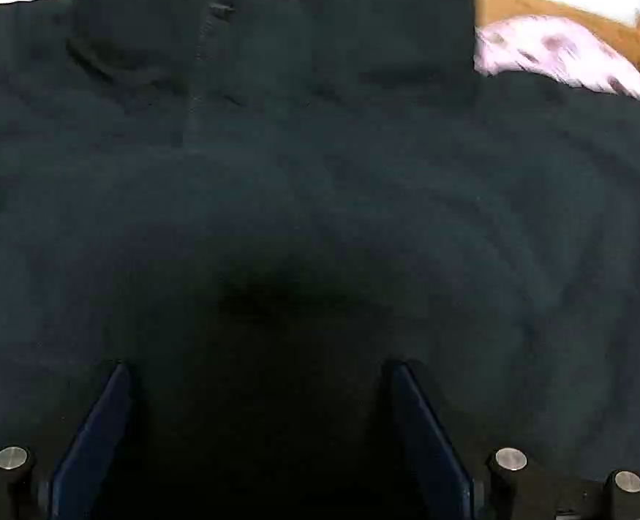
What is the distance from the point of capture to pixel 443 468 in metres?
0.082

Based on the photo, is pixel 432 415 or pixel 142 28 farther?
pixel 142 28

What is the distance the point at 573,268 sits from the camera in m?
0.169

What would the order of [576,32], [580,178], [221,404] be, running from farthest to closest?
[576,32] > [580,178] > [221,404]

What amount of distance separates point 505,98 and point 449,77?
0.129 ft

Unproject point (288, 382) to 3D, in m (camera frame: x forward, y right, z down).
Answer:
(0.128, -0.009, 0.035)

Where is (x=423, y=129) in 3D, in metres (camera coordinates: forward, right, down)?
(0.217, 0.053, -0.065)

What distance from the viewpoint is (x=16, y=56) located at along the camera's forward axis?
211 mm

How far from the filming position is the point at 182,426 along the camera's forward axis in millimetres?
118

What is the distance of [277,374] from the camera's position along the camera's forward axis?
12.9cm

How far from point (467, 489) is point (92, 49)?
0.890 ft

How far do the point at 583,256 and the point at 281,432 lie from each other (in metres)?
0.144

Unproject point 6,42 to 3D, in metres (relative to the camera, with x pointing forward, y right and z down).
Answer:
(0.209, -0.192, -0.139)

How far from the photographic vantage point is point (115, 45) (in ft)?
0.702

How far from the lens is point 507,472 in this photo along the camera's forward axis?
0.074 metres

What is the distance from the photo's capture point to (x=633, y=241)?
17.8cm

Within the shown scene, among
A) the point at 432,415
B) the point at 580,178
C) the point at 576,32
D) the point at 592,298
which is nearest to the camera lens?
the point at 432,415

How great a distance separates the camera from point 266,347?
0.132 metres

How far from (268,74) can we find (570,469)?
231mm

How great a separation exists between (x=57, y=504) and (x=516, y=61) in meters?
0.388

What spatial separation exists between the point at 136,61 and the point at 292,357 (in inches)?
7.42

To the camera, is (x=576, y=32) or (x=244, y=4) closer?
(x=244, y=4)

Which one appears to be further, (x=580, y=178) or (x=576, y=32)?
(x=576, y=32)
